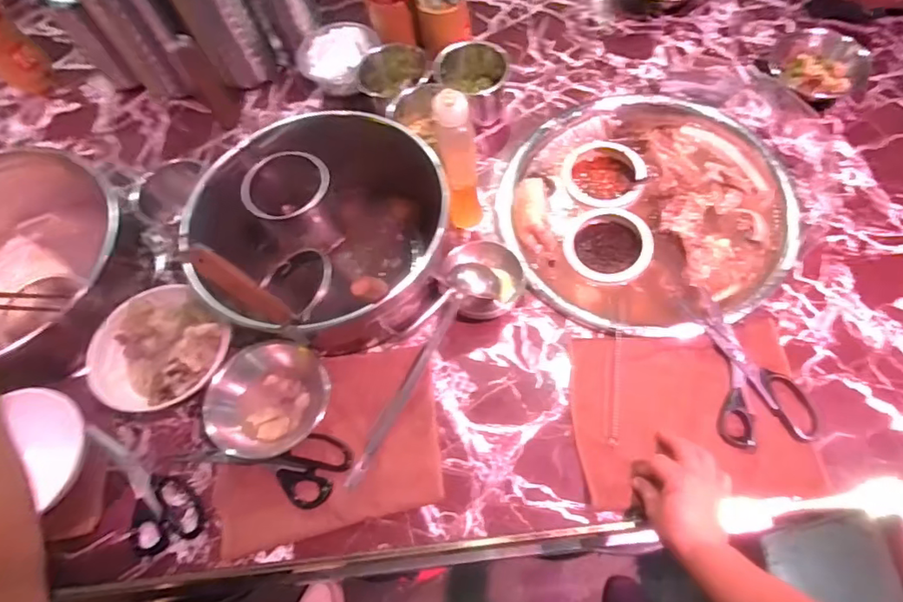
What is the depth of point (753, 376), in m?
0.72
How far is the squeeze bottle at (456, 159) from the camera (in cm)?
76.9
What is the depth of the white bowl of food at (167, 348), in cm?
74.2
